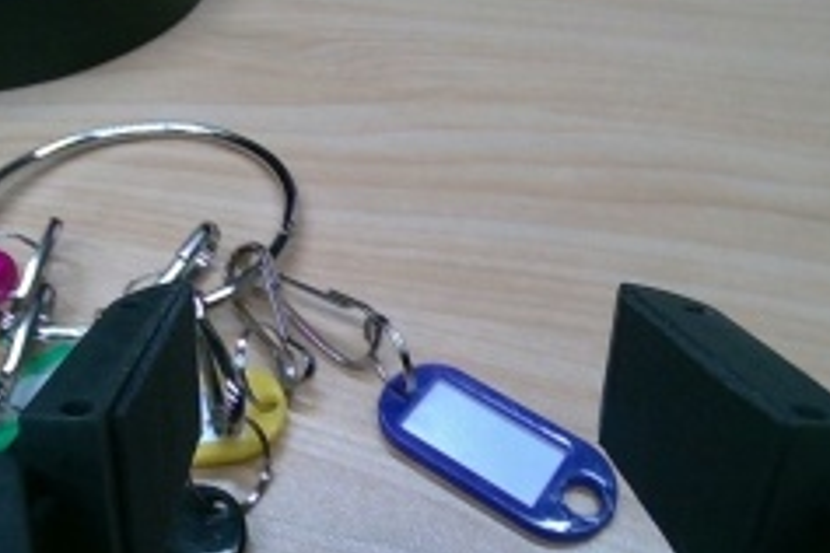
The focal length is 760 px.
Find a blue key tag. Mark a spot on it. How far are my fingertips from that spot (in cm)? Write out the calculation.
Where the fingertips would meet: at (398, 355), depth ≈ 11.2 cm
Blue key tag: at (506, 456), depth ≈ 14.1 cm
Ahead = object depth - fingertip depth = 14.1 - 11.2 = 2.9 cm
Right of the fingertips ≈ 2.2 cm
Down from the fingertips ≈ 2.0 cm
Total distance = √(ahead² + right² + down²) = √(2.9² + 2.2² + 2.0²) = 4.2 cm
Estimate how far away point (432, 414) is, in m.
0.15
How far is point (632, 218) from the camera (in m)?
0.19
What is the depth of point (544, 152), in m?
0.21
